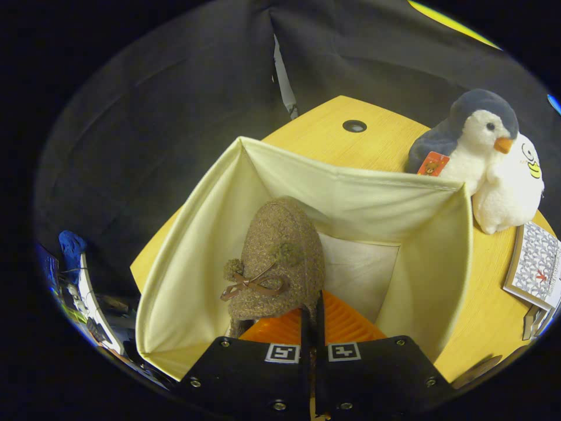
The brown felt shoe located at x=279, y=257 sits 12.5 cm from the camera.
The open cream fabric storage box located at x=190, y=257 sits 13.6 cm from the camera.
Comparing the spot at x=397, y=166 and the spot at x=249, y=216, the smaller distance from the camera belongs to the spot at x=249, y=216.
Seen from the camera, the spot at x=285, y=334 lies at a depth of 7.9 cm.
Of the pair the spot at x=383, y=145 and the spot at x=190, y=159, the one farther out is the spot at x=190, y=159.
